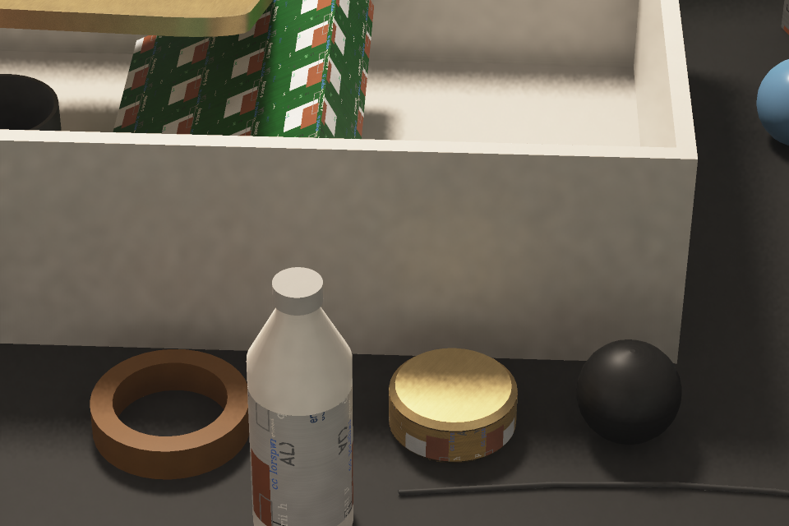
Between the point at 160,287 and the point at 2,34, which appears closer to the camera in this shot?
the point at 160,287

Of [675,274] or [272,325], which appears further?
[675,274]

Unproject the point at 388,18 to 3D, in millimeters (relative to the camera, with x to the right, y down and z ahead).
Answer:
(-5, -201, 1856)

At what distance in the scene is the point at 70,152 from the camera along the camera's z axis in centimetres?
148.0

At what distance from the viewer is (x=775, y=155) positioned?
1.774m

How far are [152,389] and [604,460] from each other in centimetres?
31.0

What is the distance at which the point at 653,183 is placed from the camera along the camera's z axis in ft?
4.843

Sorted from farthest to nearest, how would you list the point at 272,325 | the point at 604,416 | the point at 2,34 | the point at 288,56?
the point at 2,34 → the point at 288,56 → the point at 604,416 → the point at 272,325

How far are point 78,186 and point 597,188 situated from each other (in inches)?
13.49

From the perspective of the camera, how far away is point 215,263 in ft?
5.017

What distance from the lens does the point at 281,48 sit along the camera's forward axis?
1674 millimetres

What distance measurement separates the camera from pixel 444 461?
4.836 ft

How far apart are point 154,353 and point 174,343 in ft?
0.137

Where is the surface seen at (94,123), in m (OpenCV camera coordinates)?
(-0.239, -0.111, 1.800)

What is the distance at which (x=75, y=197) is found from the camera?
1502mm

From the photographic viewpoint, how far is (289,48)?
1.669m

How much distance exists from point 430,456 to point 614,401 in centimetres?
12.6
